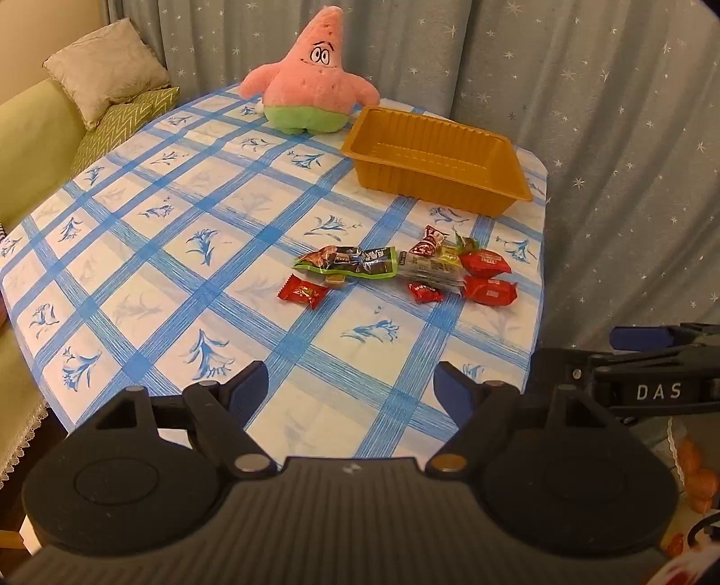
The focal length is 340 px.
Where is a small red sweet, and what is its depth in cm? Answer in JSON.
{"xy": [304, 293], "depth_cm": 34.1}
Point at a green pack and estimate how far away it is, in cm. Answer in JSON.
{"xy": [349, 261], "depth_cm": 35.9}
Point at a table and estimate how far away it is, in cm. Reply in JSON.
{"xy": [180, 252], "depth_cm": 38.2}
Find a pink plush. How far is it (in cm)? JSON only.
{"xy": [311, 86], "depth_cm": 48.3}
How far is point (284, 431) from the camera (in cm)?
26.6
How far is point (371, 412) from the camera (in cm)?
28.4
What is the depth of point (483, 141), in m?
0.541
